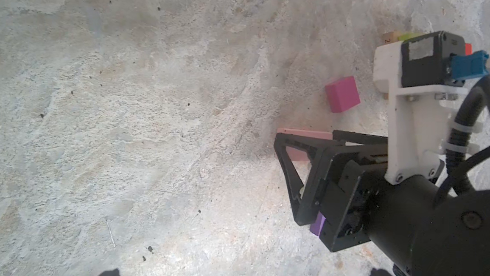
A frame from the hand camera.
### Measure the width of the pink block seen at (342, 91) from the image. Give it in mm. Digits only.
34

